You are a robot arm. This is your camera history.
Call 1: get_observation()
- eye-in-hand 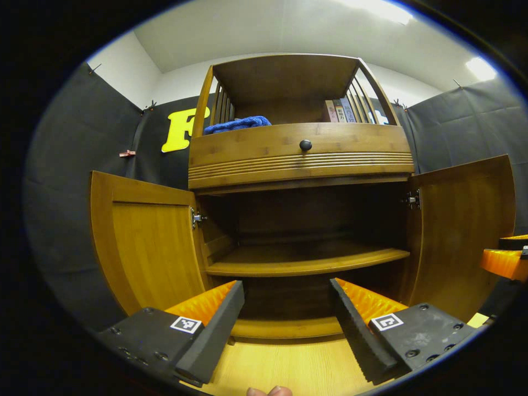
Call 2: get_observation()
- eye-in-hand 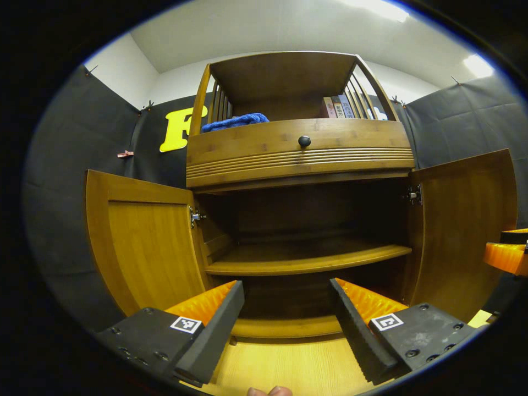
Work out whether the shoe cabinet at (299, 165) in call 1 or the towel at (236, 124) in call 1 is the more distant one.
The towel
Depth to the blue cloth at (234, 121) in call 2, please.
Approximately 16.9 in
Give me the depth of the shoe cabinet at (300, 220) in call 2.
Approximately 28.0 in
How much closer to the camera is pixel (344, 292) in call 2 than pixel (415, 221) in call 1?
7.6 in
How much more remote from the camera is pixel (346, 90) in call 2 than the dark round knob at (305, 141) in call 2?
Approximately 10.3 in
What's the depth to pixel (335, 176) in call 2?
Approximately 13.7 in
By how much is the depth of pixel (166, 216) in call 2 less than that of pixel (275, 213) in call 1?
17.6 in
